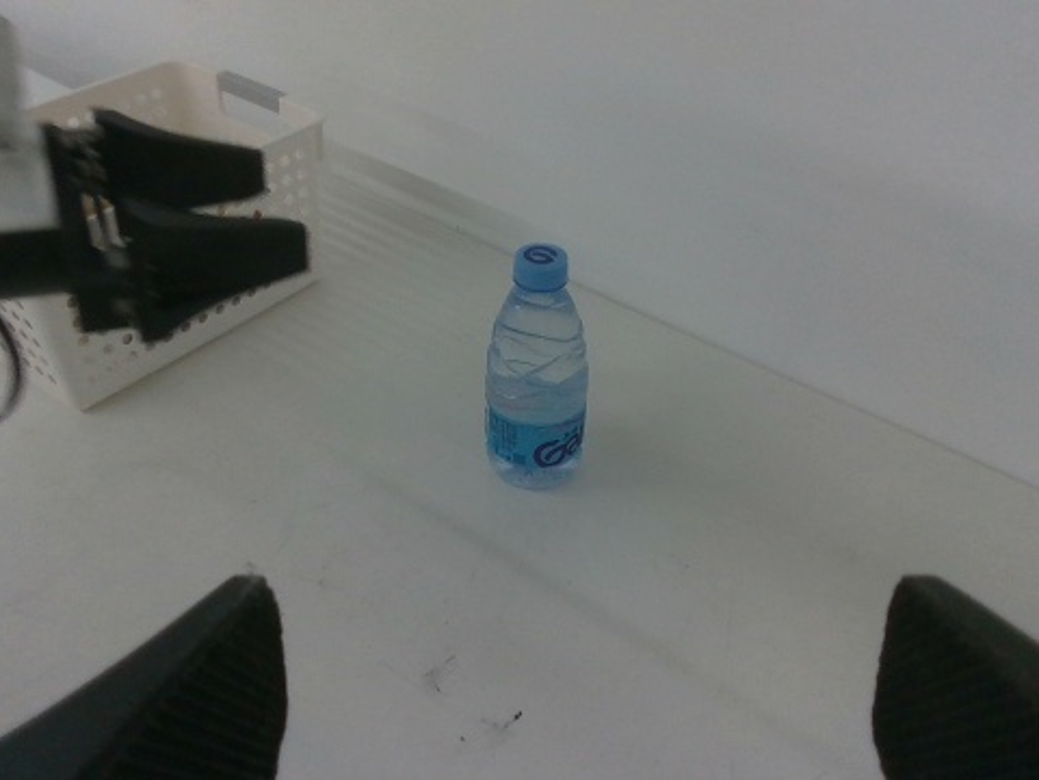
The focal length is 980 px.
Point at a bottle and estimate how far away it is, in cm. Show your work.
Position in the image: (537, 349)
Opposite edges: (488, 367), (587, 367)
Size in the image = 587 - 488 = 99 px
True size ~ 6.1 cm
Distance from the camera = focal length * true size / size in the image = 980 * 6.1 / 99 = 60.4 cm
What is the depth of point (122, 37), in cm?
111.7
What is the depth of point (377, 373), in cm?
73.2
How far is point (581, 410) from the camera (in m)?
0.617
